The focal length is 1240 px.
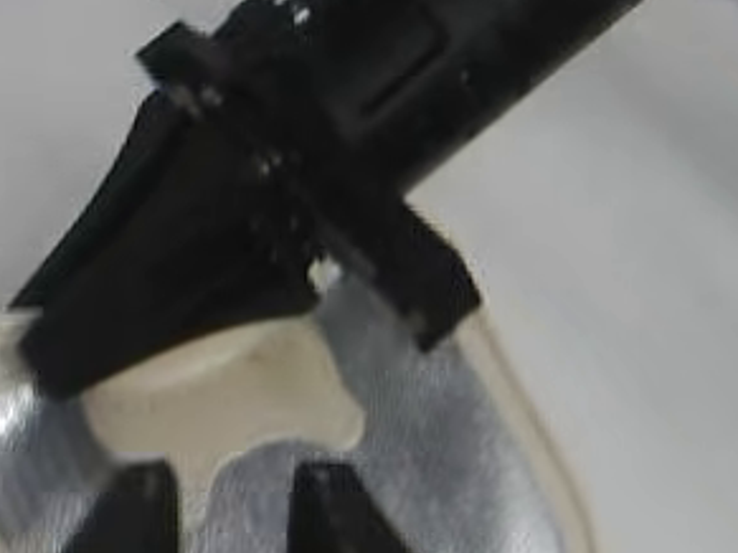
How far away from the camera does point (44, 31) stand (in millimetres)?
463

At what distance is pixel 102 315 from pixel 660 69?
434 millimetres

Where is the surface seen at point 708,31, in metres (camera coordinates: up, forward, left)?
(0.124, 0.649, -0.169)

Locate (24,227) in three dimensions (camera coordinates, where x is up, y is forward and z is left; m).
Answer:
(0.017, 0.413, 0.117)

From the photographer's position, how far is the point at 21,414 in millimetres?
238

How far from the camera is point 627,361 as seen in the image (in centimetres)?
50.1

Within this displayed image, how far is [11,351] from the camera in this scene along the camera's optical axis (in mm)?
239

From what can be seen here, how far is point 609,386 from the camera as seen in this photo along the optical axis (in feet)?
1.608

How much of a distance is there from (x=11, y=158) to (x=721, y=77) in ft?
1.195

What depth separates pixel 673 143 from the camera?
588 mm

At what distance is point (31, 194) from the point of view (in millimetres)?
421

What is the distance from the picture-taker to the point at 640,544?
1.497 feet

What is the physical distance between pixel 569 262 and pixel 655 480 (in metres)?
0.093

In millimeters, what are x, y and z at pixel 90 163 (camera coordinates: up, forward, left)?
(41, 439, 100)

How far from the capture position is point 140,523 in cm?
10.1
